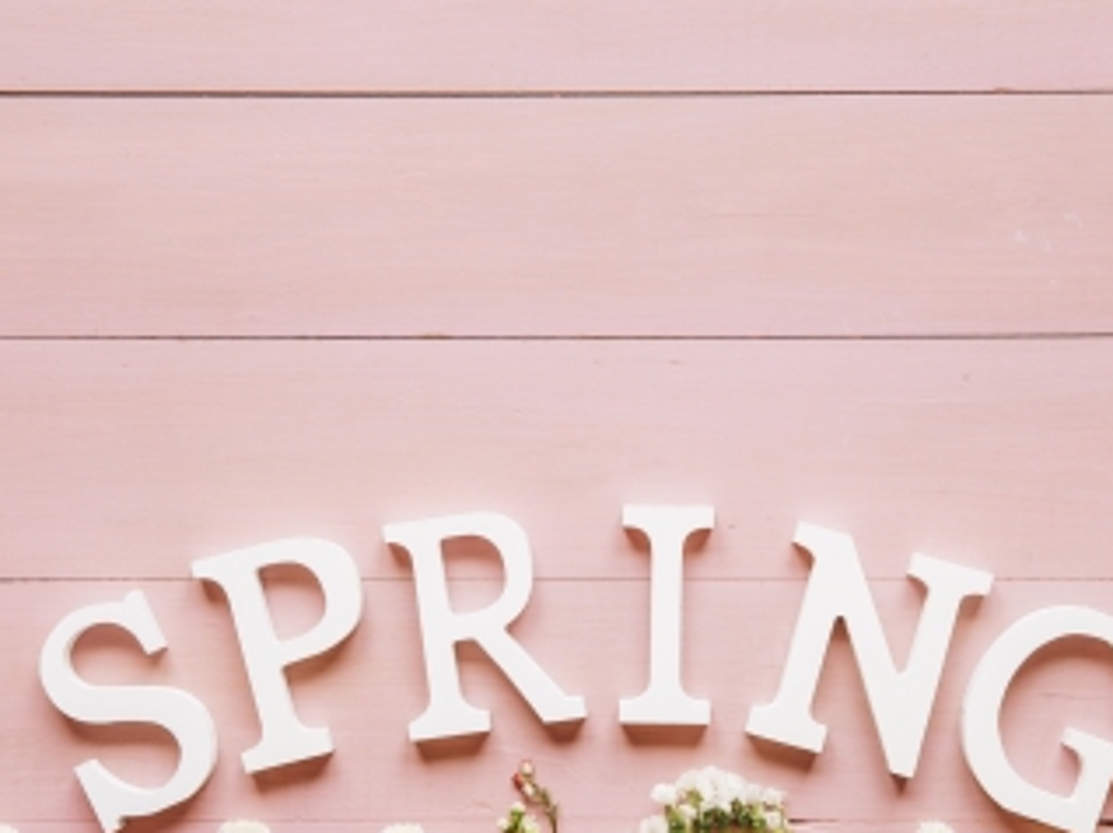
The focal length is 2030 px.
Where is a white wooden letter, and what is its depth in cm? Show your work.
Location: (869, 649)
Edge pixels: (813, 750), (918, 554)
Size in the image = √((918 − 813)² + (750 − 554)²) = 222 px
True size ≈ 9.4 cm
Distance from the camera = focal length × true size ÷ size in the image = 2030 × 9.4 ÷ 222 = 86.0 cm
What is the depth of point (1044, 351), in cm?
87.7
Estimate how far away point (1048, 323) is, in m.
0.878
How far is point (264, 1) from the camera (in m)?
0.884
